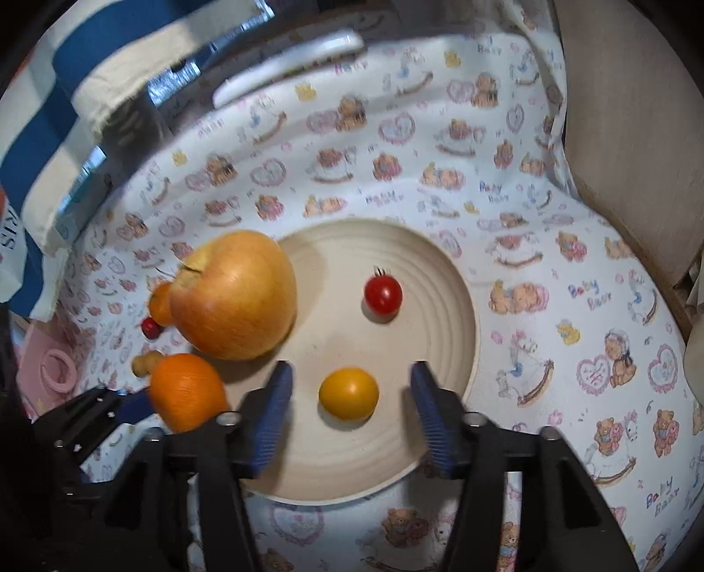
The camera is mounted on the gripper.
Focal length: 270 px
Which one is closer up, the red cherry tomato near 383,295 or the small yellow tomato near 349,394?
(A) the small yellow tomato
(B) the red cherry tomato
A
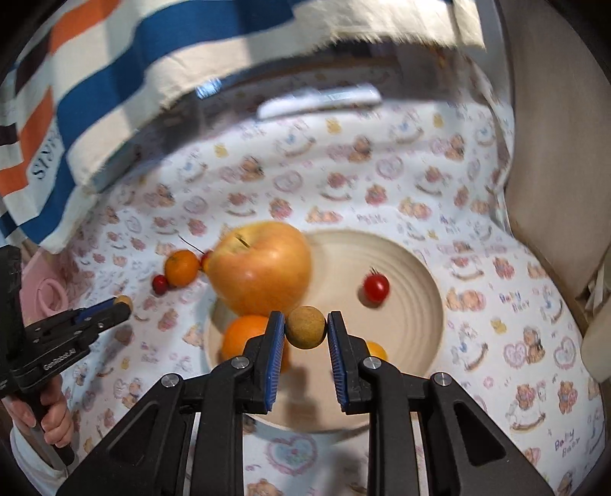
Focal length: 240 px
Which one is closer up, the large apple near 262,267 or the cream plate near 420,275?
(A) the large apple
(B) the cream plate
A
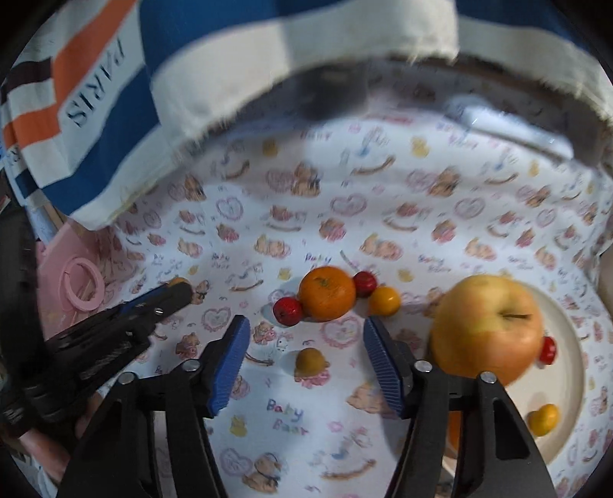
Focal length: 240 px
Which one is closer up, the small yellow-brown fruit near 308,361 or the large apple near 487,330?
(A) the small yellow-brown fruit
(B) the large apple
B
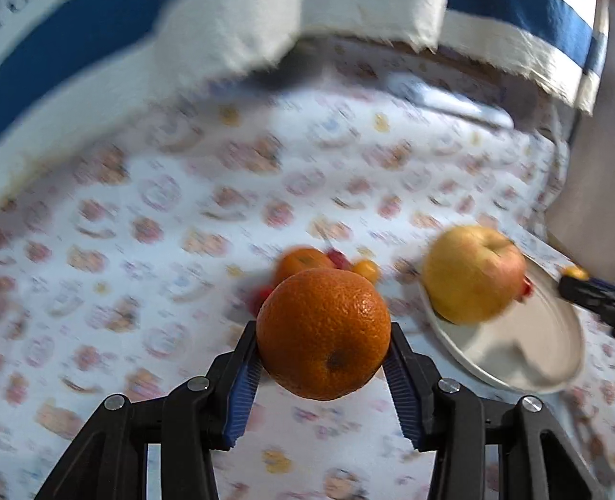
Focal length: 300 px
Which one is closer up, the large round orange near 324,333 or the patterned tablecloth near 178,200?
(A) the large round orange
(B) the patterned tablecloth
A
